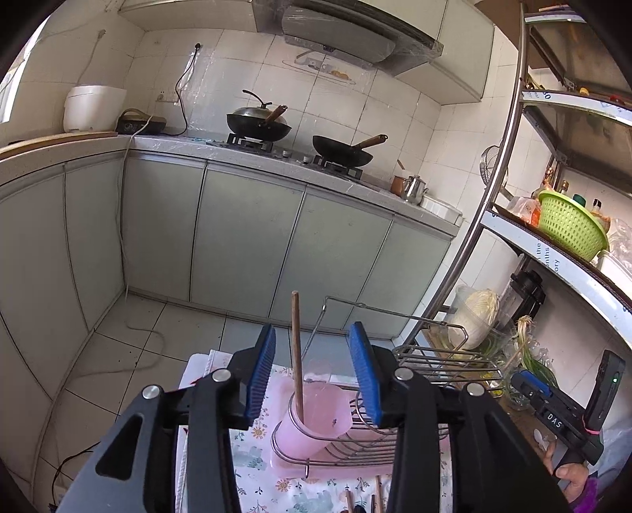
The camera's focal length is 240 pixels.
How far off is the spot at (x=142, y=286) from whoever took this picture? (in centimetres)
96.5 centimeters
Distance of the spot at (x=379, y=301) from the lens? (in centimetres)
119.4 centimeters
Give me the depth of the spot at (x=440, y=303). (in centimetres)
62.1 centimeters
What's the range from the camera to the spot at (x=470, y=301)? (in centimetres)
55.9 centimeters
